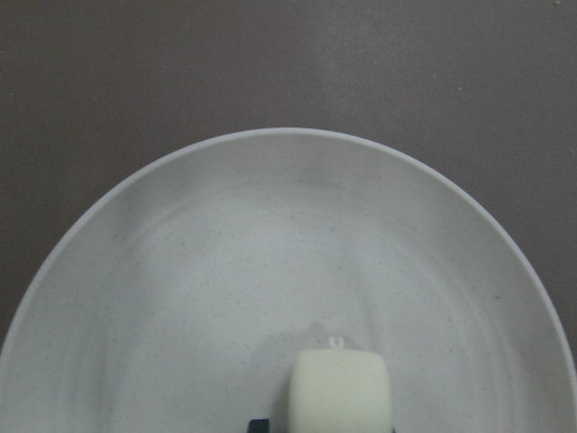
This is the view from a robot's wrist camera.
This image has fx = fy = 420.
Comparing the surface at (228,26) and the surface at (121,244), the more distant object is the surface at (228,26).
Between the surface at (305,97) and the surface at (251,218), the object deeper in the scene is the surface at (305,97).
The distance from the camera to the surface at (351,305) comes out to 6.7 in.
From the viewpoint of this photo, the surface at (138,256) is 6.4 in away.
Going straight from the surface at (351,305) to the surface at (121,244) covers 3.6 in.
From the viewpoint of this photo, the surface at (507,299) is 6.4 in away.
